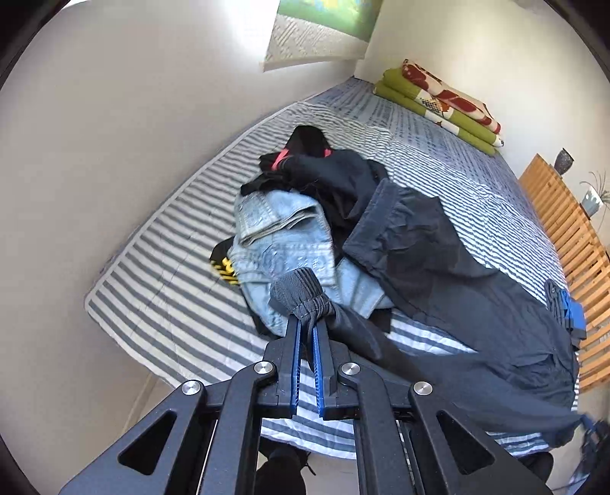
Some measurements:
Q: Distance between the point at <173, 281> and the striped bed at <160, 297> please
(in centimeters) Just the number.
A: 3.3
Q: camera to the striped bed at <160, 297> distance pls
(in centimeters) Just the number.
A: 29.7
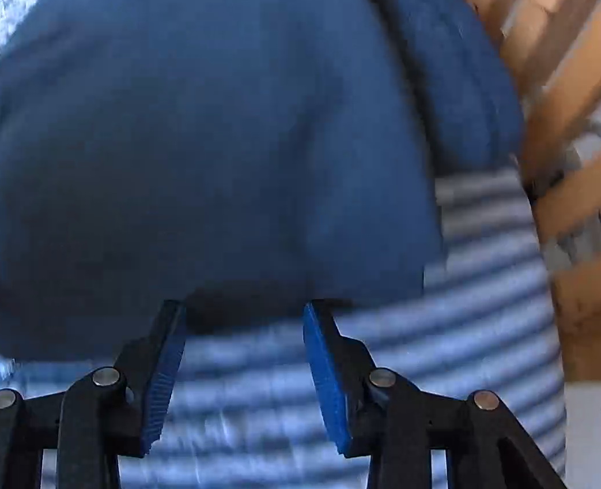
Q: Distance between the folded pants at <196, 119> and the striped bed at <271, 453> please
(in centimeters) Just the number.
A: 14.8
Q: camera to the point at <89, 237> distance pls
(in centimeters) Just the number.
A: 12.1
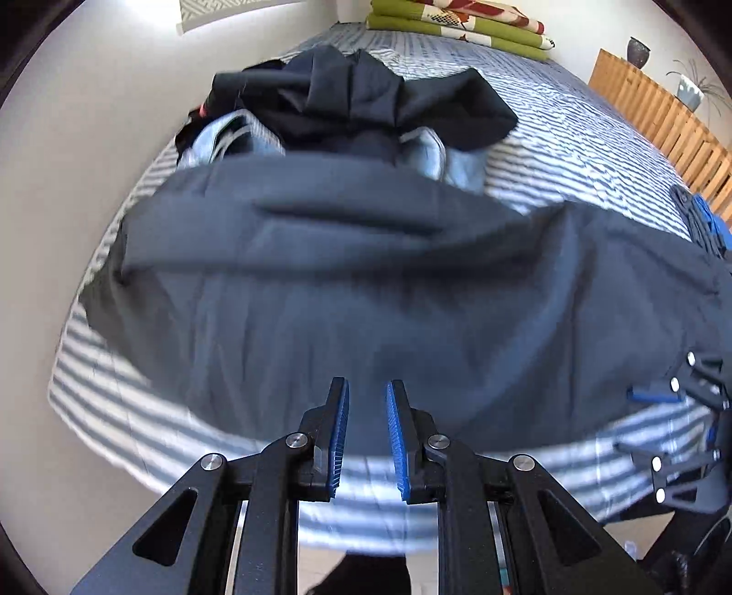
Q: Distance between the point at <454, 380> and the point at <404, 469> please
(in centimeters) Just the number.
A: 10.8
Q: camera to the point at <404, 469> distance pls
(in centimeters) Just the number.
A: 6.7
